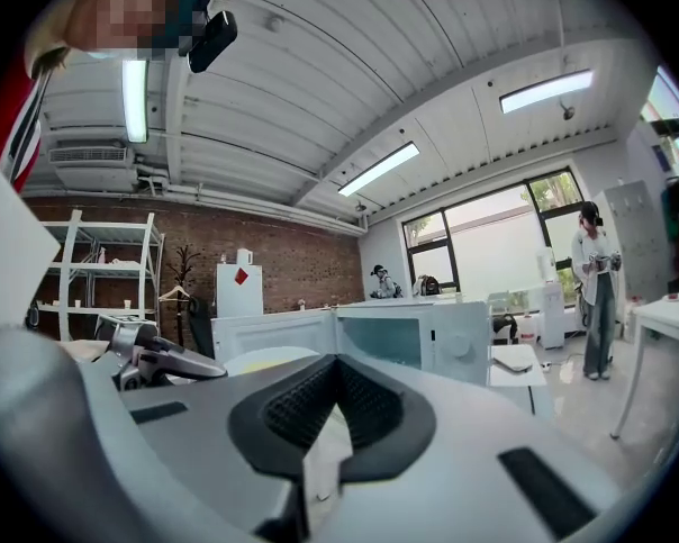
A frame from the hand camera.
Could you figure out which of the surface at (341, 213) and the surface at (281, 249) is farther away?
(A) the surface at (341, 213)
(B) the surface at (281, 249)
(A)
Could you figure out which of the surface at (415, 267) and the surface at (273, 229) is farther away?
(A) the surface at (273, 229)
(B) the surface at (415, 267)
(B)
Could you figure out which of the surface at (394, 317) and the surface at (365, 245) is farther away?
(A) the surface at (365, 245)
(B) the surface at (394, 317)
(A)
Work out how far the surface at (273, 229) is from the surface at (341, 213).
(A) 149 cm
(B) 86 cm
(A)
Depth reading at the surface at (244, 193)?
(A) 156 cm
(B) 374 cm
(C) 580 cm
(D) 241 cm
(D)
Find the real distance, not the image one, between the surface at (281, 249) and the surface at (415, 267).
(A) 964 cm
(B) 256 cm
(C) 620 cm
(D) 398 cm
(B)
